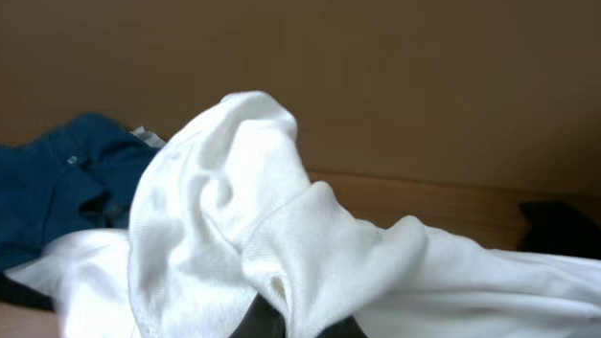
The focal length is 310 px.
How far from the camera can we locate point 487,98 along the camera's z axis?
1.814 feet

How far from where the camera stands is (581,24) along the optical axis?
0.45m

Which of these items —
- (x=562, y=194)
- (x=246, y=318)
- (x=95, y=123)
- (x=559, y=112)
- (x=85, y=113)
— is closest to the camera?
(x=246, y=318)

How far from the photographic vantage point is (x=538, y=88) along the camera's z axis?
542 mm

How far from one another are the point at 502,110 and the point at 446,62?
17.9 centimetres

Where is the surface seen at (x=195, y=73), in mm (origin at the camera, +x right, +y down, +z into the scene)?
(-165, -150, 486)

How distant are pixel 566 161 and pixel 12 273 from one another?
1.03 m

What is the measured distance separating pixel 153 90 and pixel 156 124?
0.07 metres

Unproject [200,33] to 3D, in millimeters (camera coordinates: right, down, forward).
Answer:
(-141, -193, 440)

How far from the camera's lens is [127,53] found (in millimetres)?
457

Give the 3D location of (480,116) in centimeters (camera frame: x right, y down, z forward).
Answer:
(34.2, -10.0, 58.4)

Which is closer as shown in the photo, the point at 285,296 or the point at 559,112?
the point at 285,296

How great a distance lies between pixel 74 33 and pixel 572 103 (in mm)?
841

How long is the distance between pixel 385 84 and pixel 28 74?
56.2cm

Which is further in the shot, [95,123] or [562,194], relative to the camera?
[562,194]

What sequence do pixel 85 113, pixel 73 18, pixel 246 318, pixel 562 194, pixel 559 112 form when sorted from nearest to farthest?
pixel 246 318 < pixel 73 18 < pixel 85 113 < pixel 559 112 < pixel 562 194

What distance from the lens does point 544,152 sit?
673mm

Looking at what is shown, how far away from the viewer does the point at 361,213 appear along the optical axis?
2.044 ft

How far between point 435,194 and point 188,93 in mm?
559

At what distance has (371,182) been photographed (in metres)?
0.69

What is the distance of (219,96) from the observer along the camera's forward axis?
0.52m

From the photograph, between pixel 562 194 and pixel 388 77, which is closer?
pixel 388 77

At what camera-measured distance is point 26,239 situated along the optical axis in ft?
1.25
